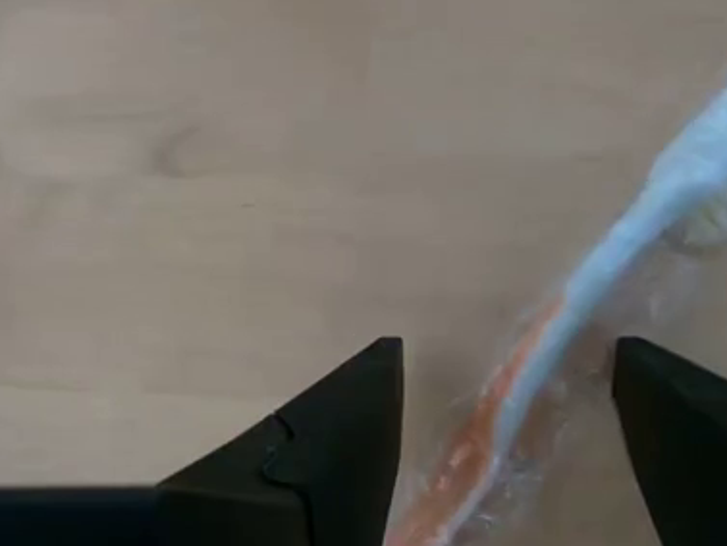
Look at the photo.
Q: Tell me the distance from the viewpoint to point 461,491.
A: 11.2 centimeters or so.
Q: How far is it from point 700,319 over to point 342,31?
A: Around 9.5 centimeters, point to point.
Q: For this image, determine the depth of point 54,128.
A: Depth: 16.0 centimeters.
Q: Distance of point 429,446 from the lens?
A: Its depth is about 11.6 centimeters.
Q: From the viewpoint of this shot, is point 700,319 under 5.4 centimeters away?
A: No
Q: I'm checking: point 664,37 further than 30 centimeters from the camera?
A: No
